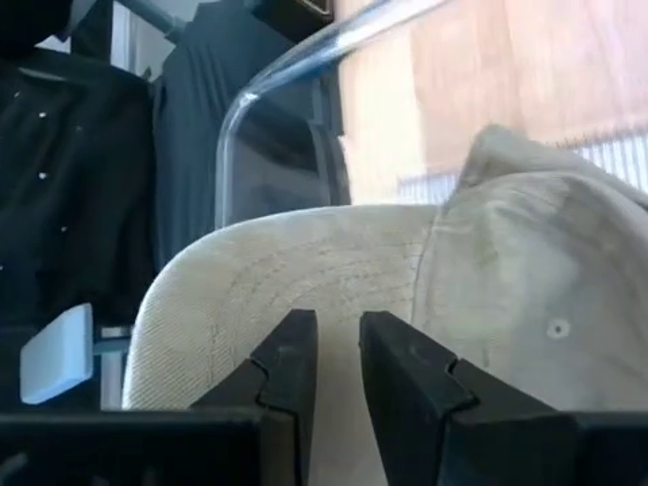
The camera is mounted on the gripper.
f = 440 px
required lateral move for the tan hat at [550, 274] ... right
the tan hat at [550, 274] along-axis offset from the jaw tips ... 0.03 m
